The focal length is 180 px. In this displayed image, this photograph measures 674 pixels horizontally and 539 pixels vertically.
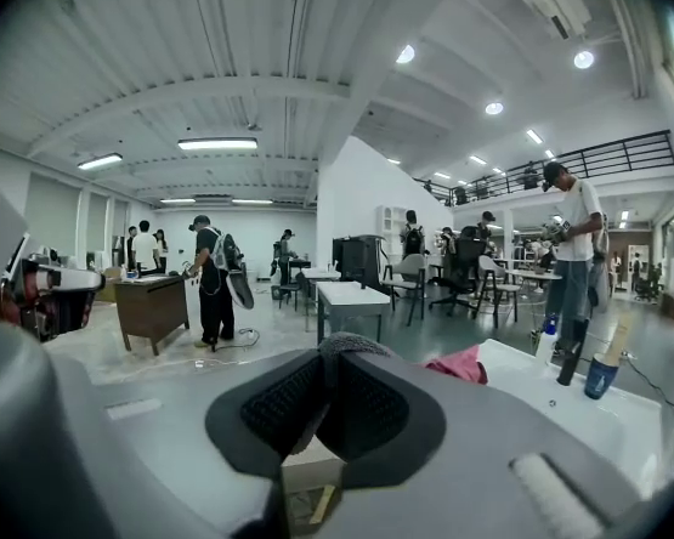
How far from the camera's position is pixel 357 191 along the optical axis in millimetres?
3714

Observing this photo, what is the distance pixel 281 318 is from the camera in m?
2.783

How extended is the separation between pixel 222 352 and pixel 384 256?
8.416ft

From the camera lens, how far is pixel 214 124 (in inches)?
70.29

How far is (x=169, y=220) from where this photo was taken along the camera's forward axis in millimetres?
4024

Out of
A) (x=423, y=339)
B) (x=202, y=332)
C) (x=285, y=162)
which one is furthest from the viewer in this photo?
(x=285, y=162)

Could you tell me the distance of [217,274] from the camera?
1.742 m

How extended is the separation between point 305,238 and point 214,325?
3945 mm

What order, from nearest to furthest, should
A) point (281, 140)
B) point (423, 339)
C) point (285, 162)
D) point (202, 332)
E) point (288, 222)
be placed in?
1. point (423, 339)
2. point (202, 332)
3. point (281, 140)
4. point (285, 162)
5. point (288, 222)

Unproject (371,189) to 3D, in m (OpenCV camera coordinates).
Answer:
(0.766, -1.762, 3.837)

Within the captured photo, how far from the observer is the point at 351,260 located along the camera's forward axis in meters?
2.925

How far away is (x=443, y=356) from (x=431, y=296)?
2.072 m

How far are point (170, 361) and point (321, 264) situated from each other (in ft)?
7.884

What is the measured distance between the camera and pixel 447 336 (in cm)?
157.6

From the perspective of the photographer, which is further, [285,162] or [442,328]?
[285,162]

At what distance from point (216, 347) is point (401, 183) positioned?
476.7 centimetres

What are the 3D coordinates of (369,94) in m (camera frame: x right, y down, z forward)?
(0.334, -1.677, 1.321)

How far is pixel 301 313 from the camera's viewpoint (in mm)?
3080

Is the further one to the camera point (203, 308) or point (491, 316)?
point (491, 316)

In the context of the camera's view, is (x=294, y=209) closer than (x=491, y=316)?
No

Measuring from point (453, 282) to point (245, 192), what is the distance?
487.1 cm

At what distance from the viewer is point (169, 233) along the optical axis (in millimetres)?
4071

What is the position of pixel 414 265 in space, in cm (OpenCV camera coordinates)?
(95.4, -4.6, 216.5)
